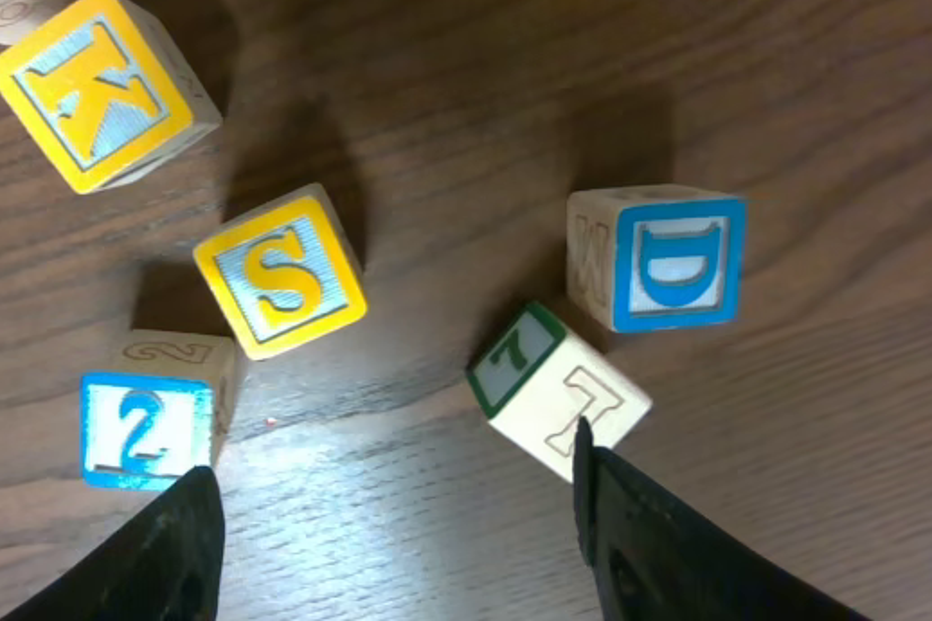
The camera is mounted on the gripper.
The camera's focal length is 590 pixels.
<question>Would nudging the cube @ (277, 260) rightward in the camera's view give it more room from the block @ (654, 234)?</question>
<answer>no</answer>
<question>Which way would a fan aimed from the block @ (654, 234) at the cube @ (277, 260) push the air, left or right as seen by the camera?</question>
<answer>left</answer>
